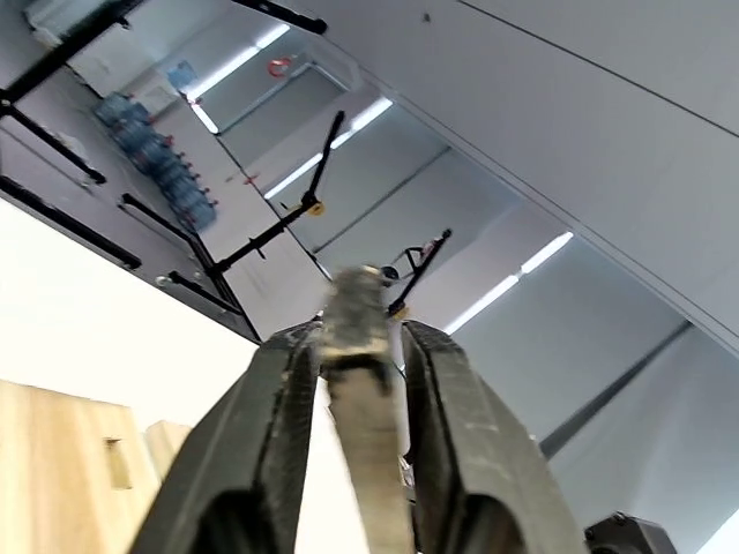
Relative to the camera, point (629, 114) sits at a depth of 158 cm.
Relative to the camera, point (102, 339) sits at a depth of 33 cm.
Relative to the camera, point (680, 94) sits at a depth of 136 cm.
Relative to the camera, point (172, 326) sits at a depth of 46 cm.
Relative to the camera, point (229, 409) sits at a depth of 6 cm.
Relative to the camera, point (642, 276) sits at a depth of 209 cm.
